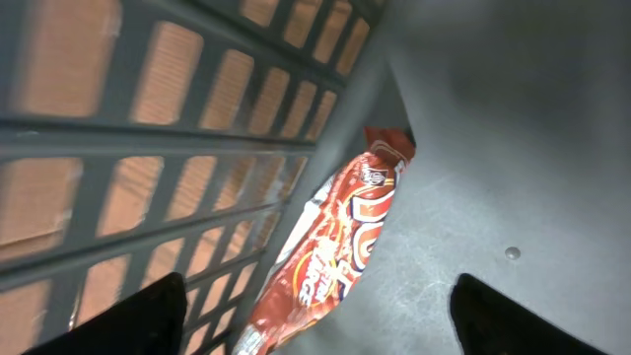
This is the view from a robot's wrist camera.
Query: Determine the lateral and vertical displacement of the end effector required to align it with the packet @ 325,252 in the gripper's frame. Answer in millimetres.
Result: right 5; down 41
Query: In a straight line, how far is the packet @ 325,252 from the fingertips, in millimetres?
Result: 80
